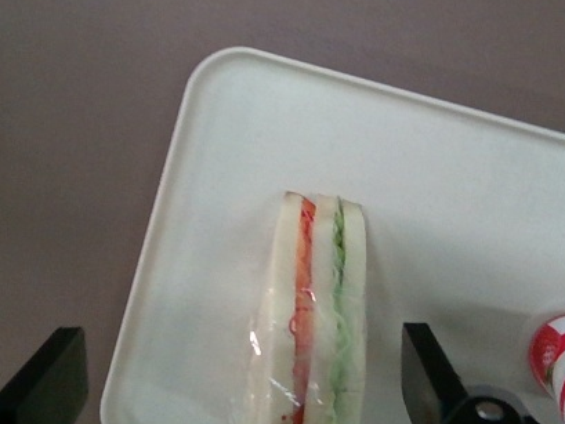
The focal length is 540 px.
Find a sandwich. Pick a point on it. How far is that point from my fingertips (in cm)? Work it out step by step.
Where the fingertips would meet: pixel (240, 307), depth ≈ 16.3 cm
Sandwich: pixel (305, 390), depth ≈ 22.1 cm
Ahead = object depth - fingertip depth = 22.1 - 16.3 = 5.8 cm
Right of the fingertips ≈ 2.3 cm
Down from the fingertips ≈ 5.3 cm
Distance = sqrt(ahead^2 + right^2 + down^2) = sqrt(5.8^2 + 2.3^2 + 5.3^2) = 8.2 cm
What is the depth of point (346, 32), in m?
0.310
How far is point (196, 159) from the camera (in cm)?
32.1
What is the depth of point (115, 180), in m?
0.335
